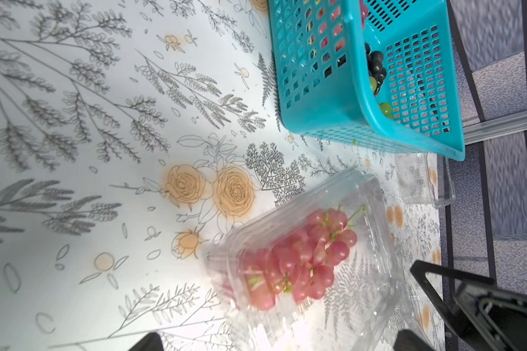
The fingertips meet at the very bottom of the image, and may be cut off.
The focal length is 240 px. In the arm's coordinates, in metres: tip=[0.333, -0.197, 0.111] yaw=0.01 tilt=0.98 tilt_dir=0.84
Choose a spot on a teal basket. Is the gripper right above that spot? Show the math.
Teal basket: at (330, 108)
Where the gripper would land: (178, 306)
Error right in the picture ≈ 0.076 m
Error up in the picture ≈ 0.135 m
Picture right, in the arm's axes = (cos(yaw), sin(yaw)) = (cos(0.01), sin(0.01)) = (1.000, 0.010)
Picture up, in the arm's axes = (-sin(yaw), cos(yaw)) = (-0.010, 1.000)
Move = error right · picture right + error up · picture up = 0.076 · (1.000, 0.010) + 0.135 · (-0.010, 1.000) = (0.075, 0.136) m
Goal = tip + move = (0.333, -0.197) + (0.075, 0.136) = (0.408, -0.061) m
Length of the move = √(0.075² + 0.136²) = 0.155 m
Lined up (within 0.02 m)? 0.155 ≥ 0.02, so no
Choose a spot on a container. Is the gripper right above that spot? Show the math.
Container: at (309, 343)
Where the gripper would land: (178, 306)
Error right in the picture ≈ 0.136 m
Error up in the picture ≈ -0.052 m
Picture right, in the arm's axes = (cos(yaw), sin(yaw)) = (cos(0.01), sin(0.01)) = (1.000, 0.010)
Picture up, in the arm's axes = (-sin(yaw), cos(yaw)) = (-0.010, 1.000)
Move = error right · picture right + error up · picture up = 0.136 · (1.000, 0.010) + (-0.052) · (-0.010, 1.000) = (0.137, -0.051) m
Goal = tip + move = (0.333, -0.197) + (0.137, -0.051) = (0.470, -0.248) m
Length of the move = √(0.137² + (-0.051)²) = 0.146 m
Lined up (within 0.02 m)? 0.146 ≥ 0.02, so no
